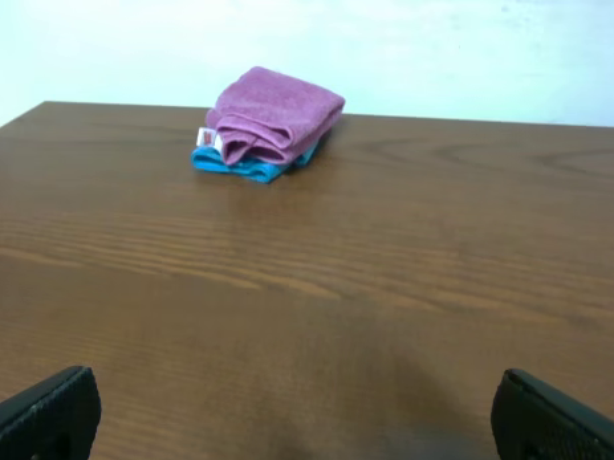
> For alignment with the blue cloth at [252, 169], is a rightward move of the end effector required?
No
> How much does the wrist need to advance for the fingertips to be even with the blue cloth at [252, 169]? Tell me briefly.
The blue cloth at [252, 169]: 37.8 centimetres.
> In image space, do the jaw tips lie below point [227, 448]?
No.
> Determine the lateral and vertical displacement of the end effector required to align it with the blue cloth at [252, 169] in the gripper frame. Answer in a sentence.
It's 4.3 centimetres left and 6.5 centimetres down in the gripper's frame.
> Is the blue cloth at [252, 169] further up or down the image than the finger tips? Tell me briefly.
The blue cloth at [252, 169] is further up in the image.
